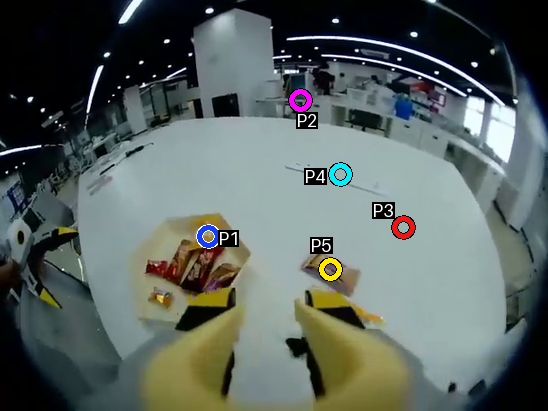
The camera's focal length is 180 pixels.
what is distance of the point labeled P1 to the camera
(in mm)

~271 mm

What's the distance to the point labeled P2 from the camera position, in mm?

~2002 mm

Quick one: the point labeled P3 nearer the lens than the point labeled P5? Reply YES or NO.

NO

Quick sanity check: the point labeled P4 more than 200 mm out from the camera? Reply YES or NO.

YES

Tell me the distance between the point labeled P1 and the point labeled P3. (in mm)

~370 mm

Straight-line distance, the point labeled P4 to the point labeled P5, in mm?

~309 mm

